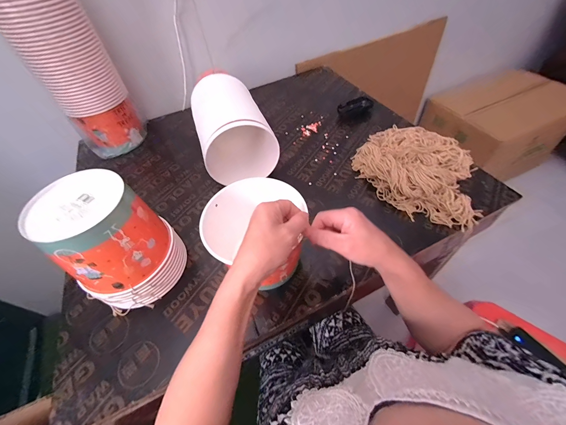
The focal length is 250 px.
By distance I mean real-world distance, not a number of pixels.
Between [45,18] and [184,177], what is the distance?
0.393 meters

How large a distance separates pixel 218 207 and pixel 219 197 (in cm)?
1.8

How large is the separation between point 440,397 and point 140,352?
41.7 centimetres

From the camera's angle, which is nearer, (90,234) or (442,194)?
(90,234)

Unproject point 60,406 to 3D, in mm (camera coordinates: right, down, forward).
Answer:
(-329, 286, 367)

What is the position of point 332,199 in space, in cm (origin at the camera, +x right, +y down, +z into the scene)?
(11.3, -3.0, 56.2)

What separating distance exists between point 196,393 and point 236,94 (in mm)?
620

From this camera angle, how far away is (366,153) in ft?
1.981

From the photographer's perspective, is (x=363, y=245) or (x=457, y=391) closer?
(x=457, y=391)

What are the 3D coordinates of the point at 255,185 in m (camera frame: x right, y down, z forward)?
(-0.048, -0.046, 0.426)

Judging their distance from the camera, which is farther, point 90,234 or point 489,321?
point 489,321

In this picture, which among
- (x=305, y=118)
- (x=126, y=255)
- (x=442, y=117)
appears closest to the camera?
(x=126, y=255)

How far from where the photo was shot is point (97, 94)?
605 mm

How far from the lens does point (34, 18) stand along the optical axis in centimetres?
47.6

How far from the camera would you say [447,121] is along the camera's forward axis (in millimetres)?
1403

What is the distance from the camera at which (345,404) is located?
0.238 meters

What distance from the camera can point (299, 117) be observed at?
2.558 ft

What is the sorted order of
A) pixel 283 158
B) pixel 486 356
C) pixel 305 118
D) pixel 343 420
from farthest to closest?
pixel 305 118 > pixel 283 158 > pixel 486 356 > pixel 343 420

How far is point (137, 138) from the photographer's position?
0.743 metres

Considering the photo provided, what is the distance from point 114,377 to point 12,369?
1.169 meters

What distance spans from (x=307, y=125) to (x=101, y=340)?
69.4 centimetres

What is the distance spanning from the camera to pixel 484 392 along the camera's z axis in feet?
0.738

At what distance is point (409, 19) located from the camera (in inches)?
55.15
